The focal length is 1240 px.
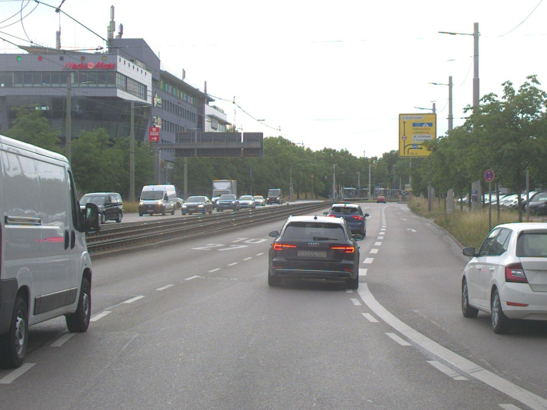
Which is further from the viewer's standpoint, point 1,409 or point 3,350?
point 3,350

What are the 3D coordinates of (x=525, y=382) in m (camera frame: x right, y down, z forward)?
(2.43, 1.70, 11.94)

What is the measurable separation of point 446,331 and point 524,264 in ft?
7.15

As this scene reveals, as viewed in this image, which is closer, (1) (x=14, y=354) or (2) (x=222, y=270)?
(1) (x=14, y=354)

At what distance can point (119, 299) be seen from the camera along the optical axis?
858 inches

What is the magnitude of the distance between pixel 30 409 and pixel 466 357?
574 centimetres

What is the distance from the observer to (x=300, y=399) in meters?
10.5

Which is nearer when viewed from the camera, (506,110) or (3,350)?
(3,350)

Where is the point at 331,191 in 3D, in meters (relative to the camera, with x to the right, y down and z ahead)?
(1.07, -0.24, 23.04)

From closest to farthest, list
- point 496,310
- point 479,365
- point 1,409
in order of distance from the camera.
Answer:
point 1,409
point 479,365
point 496,310

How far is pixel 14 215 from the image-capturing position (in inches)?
432

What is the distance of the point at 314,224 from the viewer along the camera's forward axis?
2320cm

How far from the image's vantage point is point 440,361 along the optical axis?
1350 centimetres

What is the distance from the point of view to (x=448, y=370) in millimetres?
12807

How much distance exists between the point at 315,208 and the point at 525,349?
849cm

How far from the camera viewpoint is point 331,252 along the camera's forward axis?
23126 mm

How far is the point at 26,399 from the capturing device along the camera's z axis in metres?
10.3

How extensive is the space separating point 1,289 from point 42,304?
1.61m

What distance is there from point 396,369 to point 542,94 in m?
31.2

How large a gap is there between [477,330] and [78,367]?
681 centimetres

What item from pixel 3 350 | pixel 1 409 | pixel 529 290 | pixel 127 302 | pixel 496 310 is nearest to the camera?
pixel 1 409

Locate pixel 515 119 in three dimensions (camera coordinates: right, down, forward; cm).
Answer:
(830, -293, 4246)

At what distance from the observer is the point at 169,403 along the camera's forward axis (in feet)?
34.1
